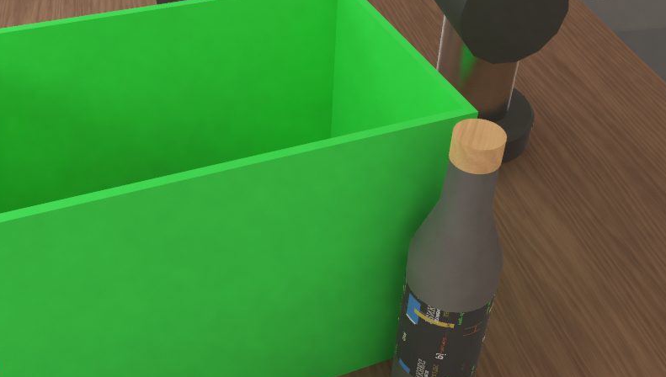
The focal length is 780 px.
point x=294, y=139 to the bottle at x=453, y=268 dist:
26 cm
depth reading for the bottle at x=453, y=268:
47 cm
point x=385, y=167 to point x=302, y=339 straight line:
15 cm
